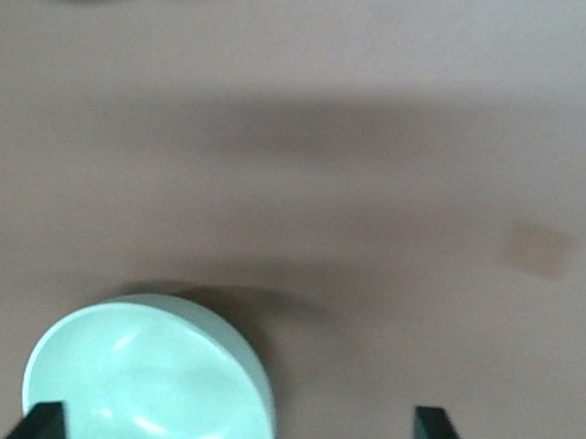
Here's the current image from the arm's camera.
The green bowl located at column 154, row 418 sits 14.0 in from the camera.
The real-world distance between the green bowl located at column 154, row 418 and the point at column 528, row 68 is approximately 10.6 in.
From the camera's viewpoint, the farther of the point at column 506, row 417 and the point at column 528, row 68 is the point at column 506, row 417.
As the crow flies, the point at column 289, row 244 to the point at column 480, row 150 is 4.2 in.
